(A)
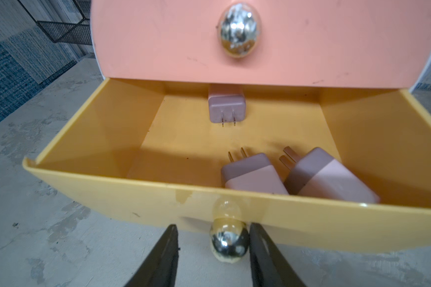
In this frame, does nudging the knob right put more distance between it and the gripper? yes
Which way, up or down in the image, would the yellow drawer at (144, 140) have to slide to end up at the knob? up
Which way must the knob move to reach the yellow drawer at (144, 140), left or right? left
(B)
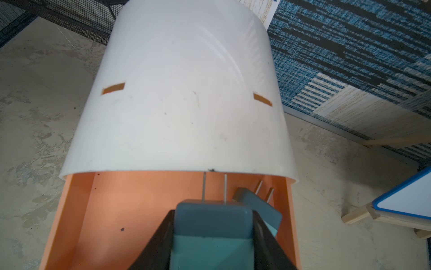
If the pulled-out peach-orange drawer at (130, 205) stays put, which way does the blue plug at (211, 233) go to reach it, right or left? left
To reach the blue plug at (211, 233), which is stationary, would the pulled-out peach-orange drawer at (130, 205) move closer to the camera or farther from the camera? closer
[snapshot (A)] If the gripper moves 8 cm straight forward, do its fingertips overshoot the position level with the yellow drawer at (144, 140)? no
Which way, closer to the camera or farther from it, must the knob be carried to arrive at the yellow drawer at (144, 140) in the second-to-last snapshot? farther
